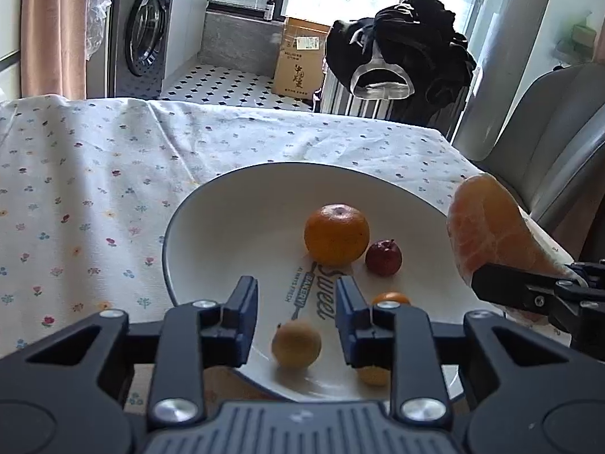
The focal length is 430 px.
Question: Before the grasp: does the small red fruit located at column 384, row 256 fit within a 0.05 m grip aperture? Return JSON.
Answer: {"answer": true}

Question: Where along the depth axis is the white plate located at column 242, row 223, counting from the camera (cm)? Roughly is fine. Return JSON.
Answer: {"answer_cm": 28}

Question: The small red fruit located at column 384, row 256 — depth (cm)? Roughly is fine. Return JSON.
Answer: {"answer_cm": 28}

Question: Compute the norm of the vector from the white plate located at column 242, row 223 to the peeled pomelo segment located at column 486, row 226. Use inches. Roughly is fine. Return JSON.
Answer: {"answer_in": 6}

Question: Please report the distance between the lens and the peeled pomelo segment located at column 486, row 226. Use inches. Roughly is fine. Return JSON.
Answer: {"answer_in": 8}

